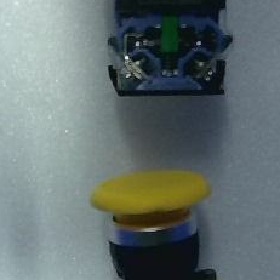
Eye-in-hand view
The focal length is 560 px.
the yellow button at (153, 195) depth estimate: 18.2 centimeters
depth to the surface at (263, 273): 21.0 centimeters
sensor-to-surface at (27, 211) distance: 20.4 centimeters
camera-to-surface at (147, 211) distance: 17.9 centimeters
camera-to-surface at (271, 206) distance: 20.9 centimeters
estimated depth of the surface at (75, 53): 20.2 centimeters
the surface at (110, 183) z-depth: 19.8 centimeters
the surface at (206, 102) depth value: 20.5 centimeters
